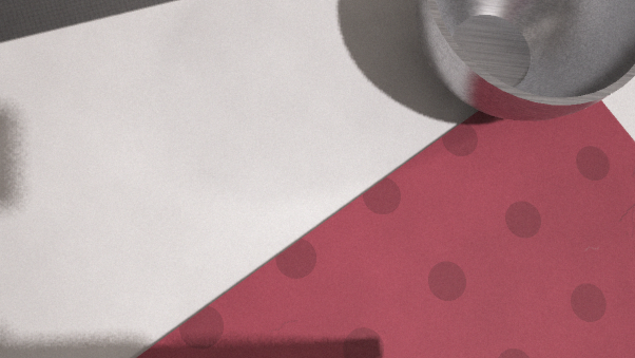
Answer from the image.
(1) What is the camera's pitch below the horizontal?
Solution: approximately 73°
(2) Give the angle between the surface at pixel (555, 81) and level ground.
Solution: approximately 46°
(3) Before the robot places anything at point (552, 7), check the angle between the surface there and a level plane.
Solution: approximately 46°
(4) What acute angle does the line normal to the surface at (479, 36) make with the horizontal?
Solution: approximately 90°
